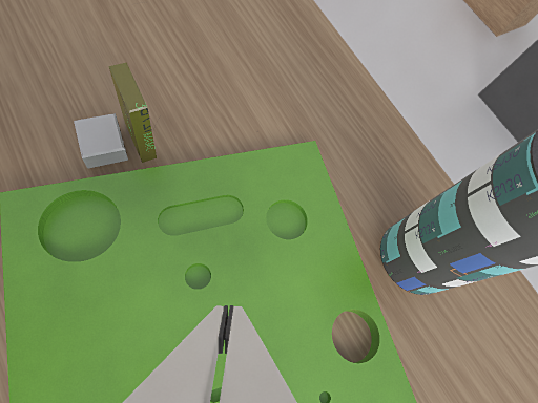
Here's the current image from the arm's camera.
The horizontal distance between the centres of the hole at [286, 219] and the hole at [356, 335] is 8.3 cm.
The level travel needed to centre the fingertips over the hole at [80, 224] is 10.0 cm.
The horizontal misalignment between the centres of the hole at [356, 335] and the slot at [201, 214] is 12.0 cm.
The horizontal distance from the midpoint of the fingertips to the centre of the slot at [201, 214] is 6.6 cm.
